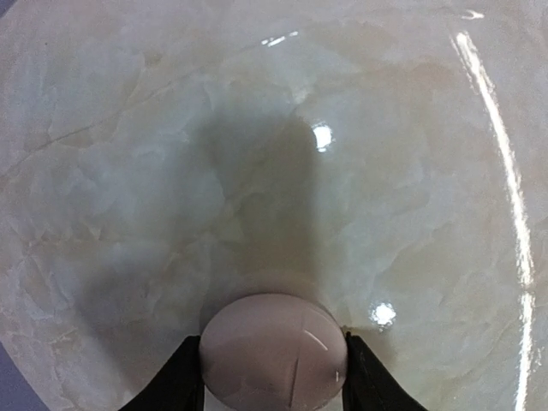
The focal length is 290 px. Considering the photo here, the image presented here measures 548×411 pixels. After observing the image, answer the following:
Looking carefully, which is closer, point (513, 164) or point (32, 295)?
point (513, 164)

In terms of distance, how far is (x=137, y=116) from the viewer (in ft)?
0.288

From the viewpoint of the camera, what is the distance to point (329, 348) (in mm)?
81

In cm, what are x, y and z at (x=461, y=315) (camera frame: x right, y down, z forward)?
(7.5, 4.5, 9.3)

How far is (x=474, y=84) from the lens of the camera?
7.9cm

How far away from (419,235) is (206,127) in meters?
0.078

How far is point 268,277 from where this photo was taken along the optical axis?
3.69 inches

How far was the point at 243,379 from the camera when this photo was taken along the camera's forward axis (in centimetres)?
7.9

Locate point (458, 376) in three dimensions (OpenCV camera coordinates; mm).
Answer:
(85, 79, 97)

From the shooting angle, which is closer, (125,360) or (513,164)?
(513,164)

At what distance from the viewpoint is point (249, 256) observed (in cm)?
9.3

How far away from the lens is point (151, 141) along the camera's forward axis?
0.292ft

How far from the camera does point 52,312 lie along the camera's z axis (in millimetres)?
104

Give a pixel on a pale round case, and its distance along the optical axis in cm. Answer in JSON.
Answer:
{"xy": [272, 342], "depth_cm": 8.0}

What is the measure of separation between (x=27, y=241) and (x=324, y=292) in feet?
0.421

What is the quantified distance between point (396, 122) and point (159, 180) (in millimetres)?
78

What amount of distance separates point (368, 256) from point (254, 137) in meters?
0.053
